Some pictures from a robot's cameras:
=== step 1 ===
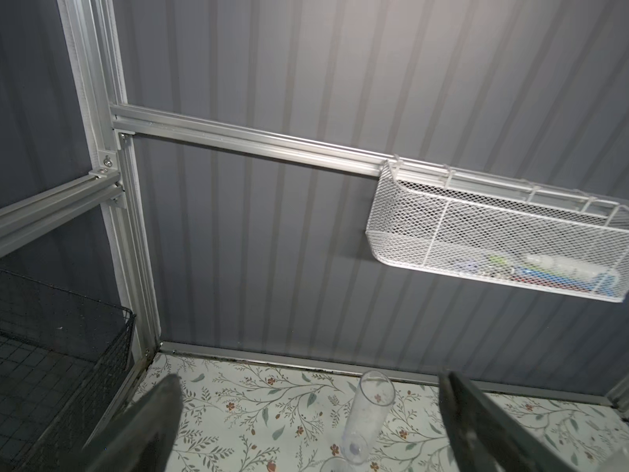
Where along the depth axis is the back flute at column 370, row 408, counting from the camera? 331 millimetres
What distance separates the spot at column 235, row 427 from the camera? 491 millimetres
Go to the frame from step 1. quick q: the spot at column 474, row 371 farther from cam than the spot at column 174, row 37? Yes
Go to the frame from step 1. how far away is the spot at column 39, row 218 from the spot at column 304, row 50 390 millimetres
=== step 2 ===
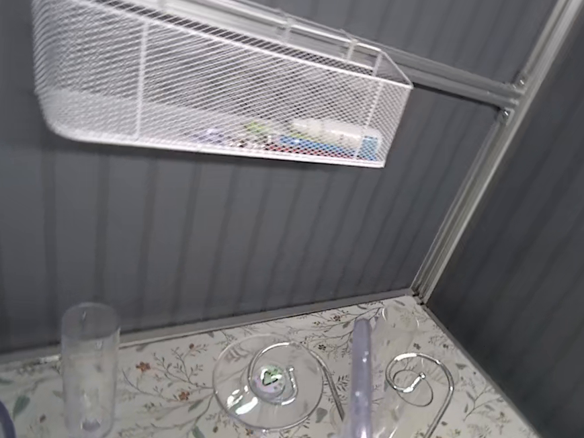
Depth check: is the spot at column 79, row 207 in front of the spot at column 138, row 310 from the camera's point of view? Yes
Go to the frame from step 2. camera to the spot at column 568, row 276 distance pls 778 millimetres
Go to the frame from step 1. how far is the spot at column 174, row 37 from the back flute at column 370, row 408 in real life 536 millimetres
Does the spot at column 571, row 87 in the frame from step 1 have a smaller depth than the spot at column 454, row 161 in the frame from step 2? Yes
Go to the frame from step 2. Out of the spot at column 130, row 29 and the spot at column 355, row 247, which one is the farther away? The spot at column 355, row 247
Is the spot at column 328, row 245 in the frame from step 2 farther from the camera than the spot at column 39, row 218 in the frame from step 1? Yes
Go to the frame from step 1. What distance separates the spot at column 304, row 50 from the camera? 374 millimetres
